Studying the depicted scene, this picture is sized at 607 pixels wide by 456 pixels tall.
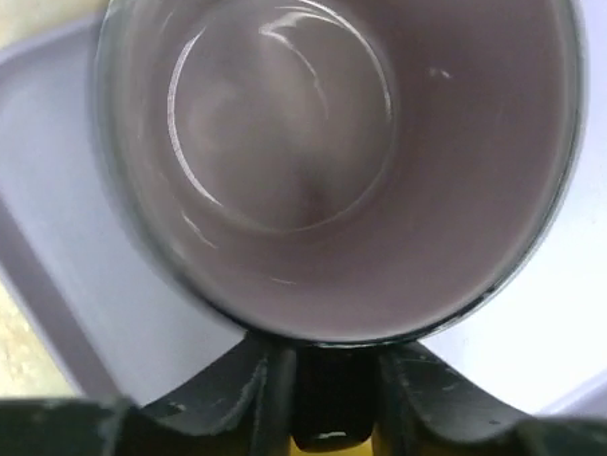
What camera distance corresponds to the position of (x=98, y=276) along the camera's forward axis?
0.555ft

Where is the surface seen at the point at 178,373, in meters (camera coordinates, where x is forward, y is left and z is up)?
(0.182, 0.043, -0.050)

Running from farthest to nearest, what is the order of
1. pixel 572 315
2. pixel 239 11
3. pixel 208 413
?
pixel 572 315, pixel 239 11, pixel 208 413

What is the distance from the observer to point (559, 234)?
0.691 feet

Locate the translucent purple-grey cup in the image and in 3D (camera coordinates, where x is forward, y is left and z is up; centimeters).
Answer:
(335, 124), at (16.4, -1.0, 3.2)

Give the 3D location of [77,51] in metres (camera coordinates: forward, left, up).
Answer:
(0.155, 0.065, 0.051)

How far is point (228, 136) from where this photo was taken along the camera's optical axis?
0.16 metres

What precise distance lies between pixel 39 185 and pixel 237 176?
0.193 feet

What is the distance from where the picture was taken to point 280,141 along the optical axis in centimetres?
16.3

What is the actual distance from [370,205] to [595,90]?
11.3cm

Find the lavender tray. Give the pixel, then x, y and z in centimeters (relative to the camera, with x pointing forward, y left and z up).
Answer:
(15, 176), at (15.8, 8.5, 1.5)

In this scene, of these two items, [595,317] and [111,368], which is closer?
[111,368]

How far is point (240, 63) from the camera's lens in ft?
0.51

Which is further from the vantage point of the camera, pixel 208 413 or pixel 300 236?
pixel 300 236

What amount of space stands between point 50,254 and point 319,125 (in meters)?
0.09

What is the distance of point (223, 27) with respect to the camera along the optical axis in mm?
151

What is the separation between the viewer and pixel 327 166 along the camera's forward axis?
16.7cm

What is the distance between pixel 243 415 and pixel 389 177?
10.6cm

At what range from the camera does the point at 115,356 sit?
175mm
